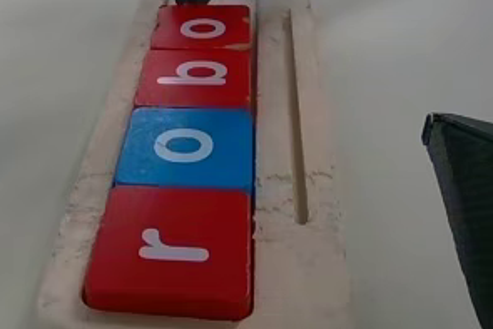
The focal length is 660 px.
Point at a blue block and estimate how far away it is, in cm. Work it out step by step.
Pixel: (198, 147)
Opposite edges: (123, 146), (252, 151)
Span in pixels = √((252 - 123)² + (151 - 146)²) = 129 px
True span ≈ 3.0 cm
Distance from the camera = focal length × true span / span in pixels = 660 × 3.0 / 129 = 15.3 cm
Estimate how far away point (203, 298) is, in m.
0.12
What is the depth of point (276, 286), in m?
0.12
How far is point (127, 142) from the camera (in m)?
0.16
